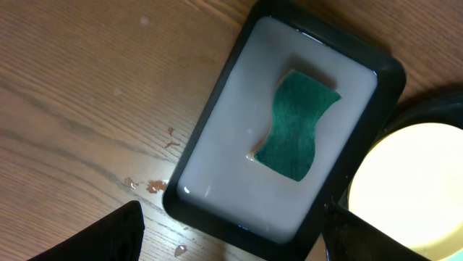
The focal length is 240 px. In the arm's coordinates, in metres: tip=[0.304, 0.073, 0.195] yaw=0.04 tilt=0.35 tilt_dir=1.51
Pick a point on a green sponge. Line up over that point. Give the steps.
Green sponge: at (304, 98)
Going straight down, the gripper lands at: (227, 139)
Error right in the picture ≈ 0.087 m
Error up in the picture ≈ 0.053 m
Picture right, in the arm's axes = (cos(yaw), sin(yaw)) = (cos(0.04), sin(0.04)) = (0.999, 0.040)
Picture up, in the arm's axes = (-sin(yaw), cos(yaw)) = (-0.040, 0.999)
Move = error right × picture right + error up × picture up = 0.087 × (0.999, 0.040) + 0.053 × (-0.040, 0.999) = (0.085, 0.056) m
Target = tip + move = (0.304, 0.073) + (0.085, 0.056) = (0.389, 0.129) m
Distance to move = √(0.085² + 0.056²) = 0.102 m
Lined up to begin with (within 0.02 m)? 0.102 ≥ 0.02, so no
